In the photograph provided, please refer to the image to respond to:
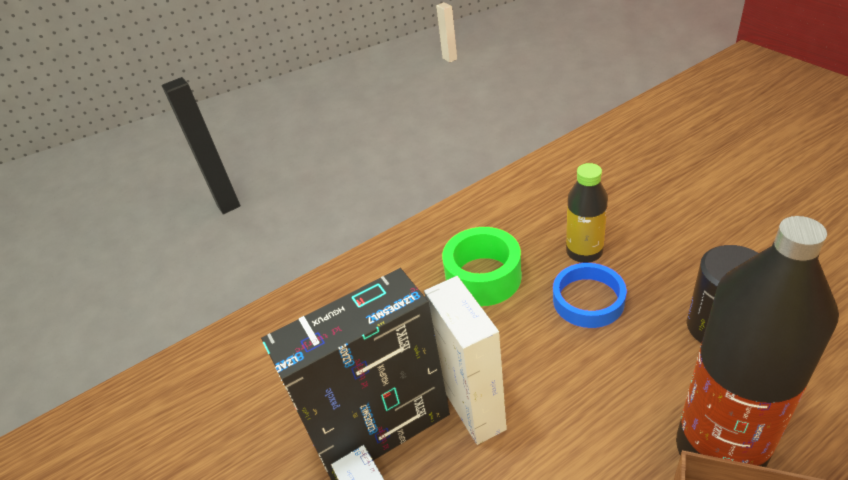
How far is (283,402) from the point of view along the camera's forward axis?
30.52 inches

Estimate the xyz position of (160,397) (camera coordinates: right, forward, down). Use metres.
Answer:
(-0.336, 0.805, 0.201)

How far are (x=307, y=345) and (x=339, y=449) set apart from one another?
148mm

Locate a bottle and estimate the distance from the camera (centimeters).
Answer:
[760,348], 48.7 centimeters

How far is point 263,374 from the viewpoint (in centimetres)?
81.0

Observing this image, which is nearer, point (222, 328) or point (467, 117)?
point (222, 328)

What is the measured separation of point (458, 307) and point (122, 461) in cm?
45.4

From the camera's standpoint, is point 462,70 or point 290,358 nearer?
point 290,358

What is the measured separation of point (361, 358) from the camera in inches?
23.33

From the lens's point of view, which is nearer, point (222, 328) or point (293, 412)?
point (293, 412)

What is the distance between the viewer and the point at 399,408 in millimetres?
672

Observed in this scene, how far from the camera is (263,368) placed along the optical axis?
2.682 feet

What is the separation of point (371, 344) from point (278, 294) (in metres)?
0.361

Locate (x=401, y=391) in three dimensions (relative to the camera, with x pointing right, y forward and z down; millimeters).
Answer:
(-23, 656, 158)

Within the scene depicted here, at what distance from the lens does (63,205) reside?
2402mm

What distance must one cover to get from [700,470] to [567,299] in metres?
0.274

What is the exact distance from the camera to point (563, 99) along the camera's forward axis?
8.160 feet

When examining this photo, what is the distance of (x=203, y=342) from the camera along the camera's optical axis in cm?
86.3
